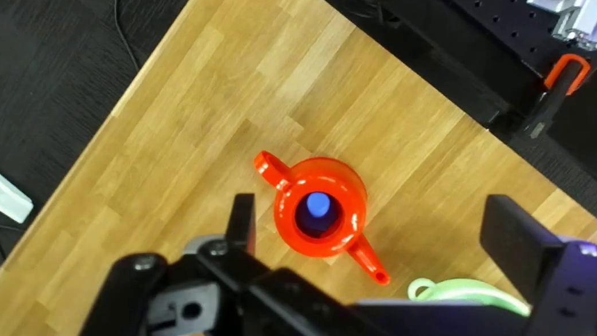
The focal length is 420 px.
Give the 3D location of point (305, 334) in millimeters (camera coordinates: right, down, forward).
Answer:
(1, 32, 81)

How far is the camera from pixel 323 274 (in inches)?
21.08

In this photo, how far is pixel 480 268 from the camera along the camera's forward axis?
513 millimetres

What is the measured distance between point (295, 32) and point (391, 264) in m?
0.307

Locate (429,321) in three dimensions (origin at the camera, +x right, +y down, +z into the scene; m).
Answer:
(0.028, 0.033, 0.092)

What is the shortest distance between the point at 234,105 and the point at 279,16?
0.389ft

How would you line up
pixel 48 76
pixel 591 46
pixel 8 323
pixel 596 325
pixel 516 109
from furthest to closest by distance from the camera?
pixel 48 76 > pixel 8 323 > pixel 516 109 > pixel 591 46 > pixel 596 325

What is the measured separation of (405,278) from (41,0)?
139.7cm

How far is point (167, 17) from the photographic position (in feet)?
4.147

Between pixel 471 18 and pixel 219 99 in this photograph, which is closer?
pixel 471 18

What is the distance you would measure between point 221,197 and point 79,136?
3.457 ft

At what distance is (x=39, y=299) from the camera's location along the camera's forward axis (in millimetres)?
593

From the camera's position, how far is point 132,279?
3.98 inches

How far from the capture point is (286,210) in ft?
1.467

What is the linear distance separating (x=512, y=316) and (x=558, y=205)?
0.475 m

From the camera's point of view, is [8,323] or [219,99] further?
[8,323]

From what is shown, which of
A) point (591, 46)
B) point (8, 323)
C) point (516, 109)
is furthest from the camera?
point (8, 323)

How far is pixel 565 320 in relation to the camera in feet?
0.276

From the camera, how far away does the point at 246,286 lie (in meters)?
0.095

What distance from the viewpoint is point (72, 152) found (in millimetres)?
1384

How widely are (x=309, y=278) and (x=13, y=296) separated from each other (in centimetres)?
42.3

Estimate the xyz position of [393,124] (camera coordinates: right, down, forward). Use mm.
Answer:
(113, -52, 498)
